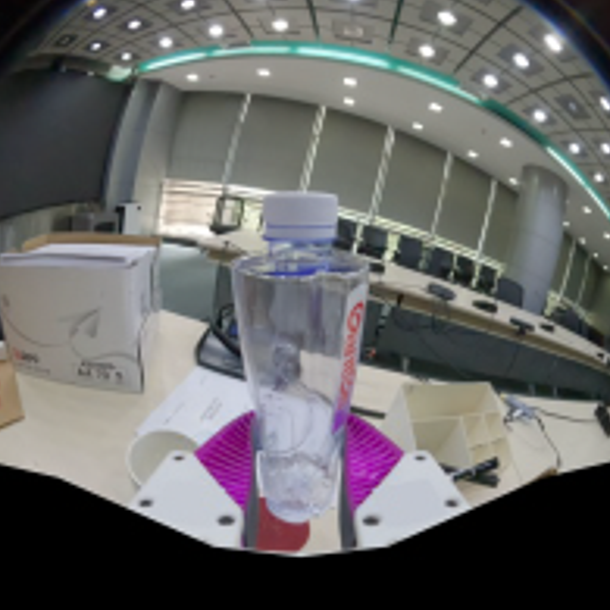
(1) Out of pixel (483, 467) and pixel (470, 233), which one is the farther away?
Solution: pixel (470, 233)
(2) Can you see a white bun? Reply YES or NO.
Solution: NO
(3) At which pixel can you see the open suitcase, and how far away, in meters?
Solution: open suitcase not visible
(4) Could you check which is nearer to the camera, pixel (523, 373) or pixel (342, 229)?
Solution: pixel (523, 373)
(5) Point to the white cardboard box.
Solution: (82, 311)
